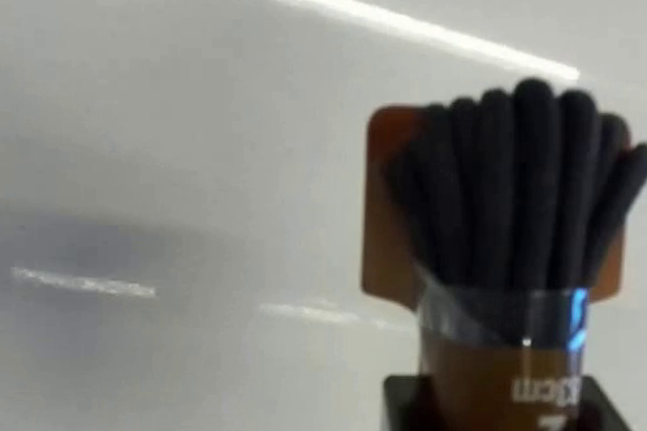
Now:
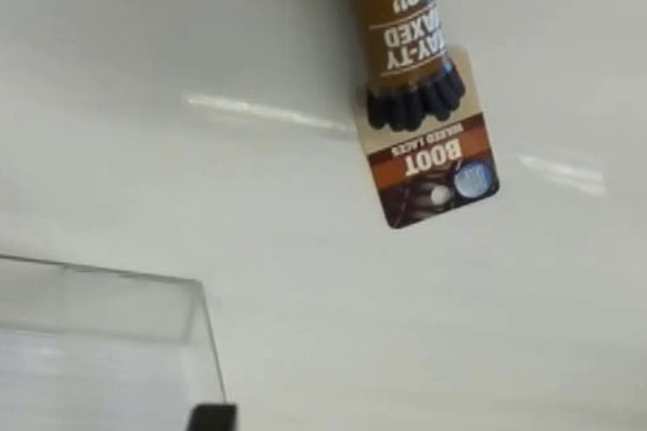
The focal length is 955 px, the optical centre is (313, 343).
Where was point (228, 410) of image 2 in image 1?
on the gripper
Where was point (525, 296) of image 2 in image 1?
out of view
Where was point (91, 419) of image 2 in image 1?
out of view
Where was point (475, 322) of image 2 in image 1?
out of view
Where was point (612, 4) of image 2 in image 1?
hidden
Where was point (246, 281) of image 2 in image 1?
out of view
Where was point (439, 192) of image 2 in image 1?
out of view
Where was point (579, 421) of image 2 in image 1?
out of view
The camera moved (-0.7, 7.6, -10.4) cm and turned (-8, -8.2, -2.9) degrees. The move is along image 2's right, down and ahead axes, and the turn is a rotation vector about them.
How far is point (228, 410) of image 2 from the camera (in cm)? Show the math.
Match in image 1: it moves with the camera, so can't triangulate
Depth by eye ~ 15.3 cm
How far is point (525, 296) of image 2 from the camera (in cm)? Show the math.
Match in image 1: out of view, so can't triangulate
Depth by eye ~ 42.9 cm
